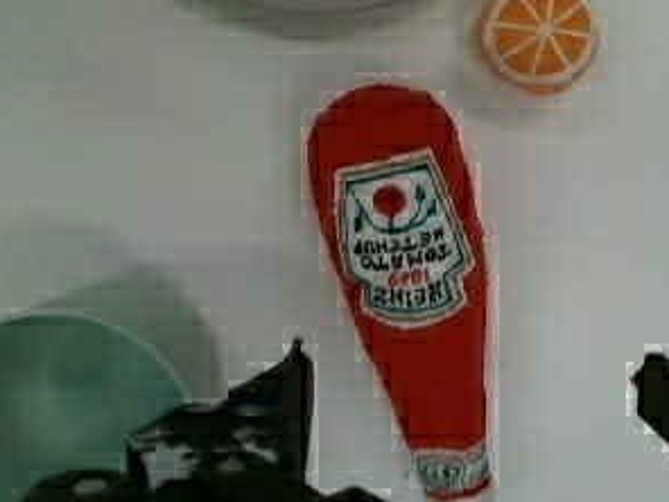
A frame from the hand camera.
Can you tell how far the point at <290, 329> is from the camera in inches? Just the number. 13.6
Distance between the point at <570, 446> and the point at <292, 152> please
In inches, please. Just the number. 7.8
How far back from the lens is the point at <71, 270> in inches? Just the number. 13.7
Say how far the point at <71, 270> is from the point at <290, 329>. In inches, please. Just the number. 4.4
What's the z-distance of the point at <292, 152> from the camera in inches? Just the number. 14.1
